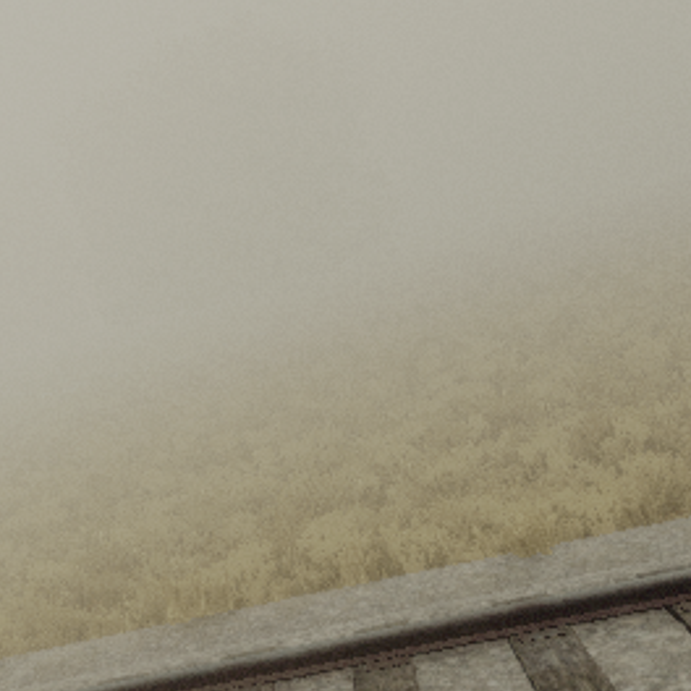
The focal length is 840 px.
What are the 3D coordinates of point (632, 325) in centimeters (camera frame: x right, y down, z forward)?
(573, -46, 1899)

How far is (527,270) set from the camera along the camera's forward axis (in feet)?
104

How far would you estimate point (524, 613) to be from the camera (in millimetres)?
6376

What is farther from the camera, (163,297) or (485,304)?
(163,297)

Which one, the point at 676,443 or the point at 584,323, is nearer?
the point at 676,443

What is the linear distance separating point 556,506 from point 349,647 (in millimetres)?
4349

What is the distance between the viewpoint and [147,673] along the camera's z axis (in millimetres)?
6851

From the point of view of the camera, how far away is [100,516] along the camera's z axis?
13.2 meters

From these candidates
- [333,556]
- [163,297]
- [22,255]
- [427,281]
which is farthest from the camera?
[22,255]

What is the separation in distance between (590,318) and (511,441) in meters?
9.00

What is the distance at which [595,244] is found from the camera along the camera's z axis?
113ft

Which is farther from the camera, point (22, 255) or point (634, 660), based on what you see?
point (22, 255)

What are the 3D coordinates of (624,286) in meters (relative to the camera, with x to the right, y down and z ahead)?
(6.87, -1.57, 23.36)

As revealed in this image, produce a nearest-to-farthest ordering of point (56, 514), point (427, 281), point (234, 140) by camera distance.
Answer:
point (56, 514), point (427, 281), point (234, 140)

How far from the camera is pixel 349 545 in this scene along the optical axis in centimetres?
914

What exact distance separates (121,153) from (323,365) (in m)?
33.7

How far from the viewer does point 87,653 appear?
7.92 metres

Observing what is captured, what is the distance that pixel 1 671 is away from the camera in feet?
25.9

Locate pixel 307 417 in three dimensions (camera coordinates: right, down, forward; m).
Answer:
(-0.88, 1.41, 16.91)
